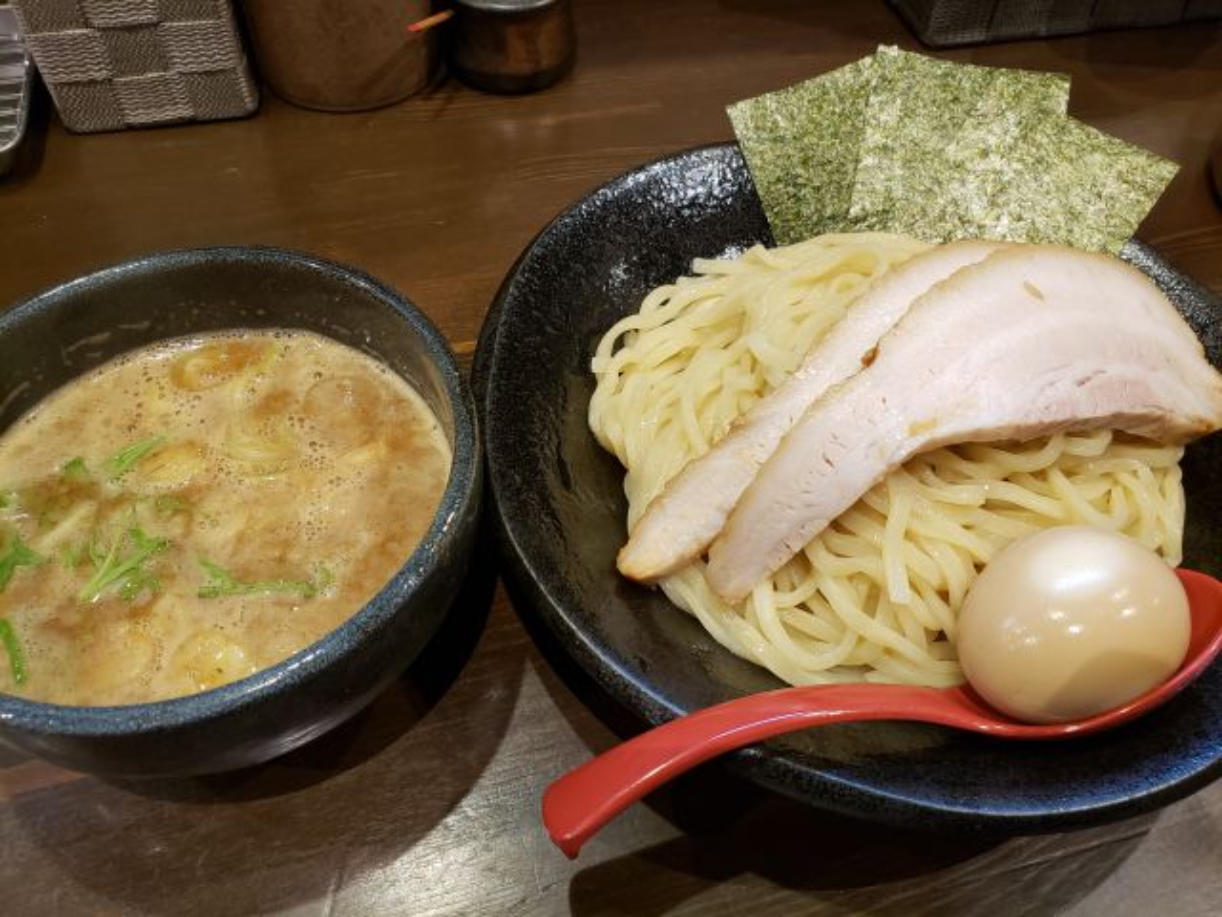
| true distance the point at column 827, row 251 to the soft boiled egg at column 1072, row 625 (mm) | 156 |
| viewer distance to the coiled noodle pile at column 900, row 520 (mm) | 353 |
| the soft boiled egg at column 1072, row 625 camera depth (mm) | 310 |
